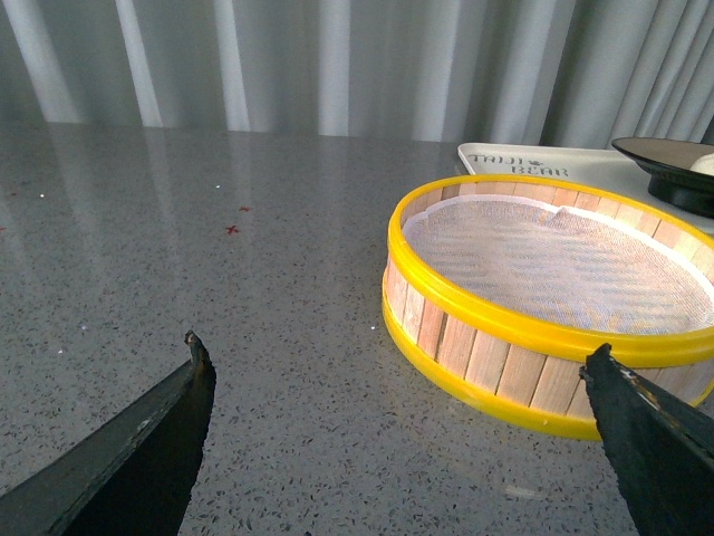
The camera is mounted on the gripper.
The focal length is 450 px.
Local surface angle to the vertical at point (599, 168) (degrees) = 86
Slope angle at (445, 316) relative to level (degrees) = 83
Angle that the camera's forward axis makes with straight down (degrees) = 60
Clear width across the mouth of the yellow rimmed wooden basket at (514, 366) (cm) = 21.5
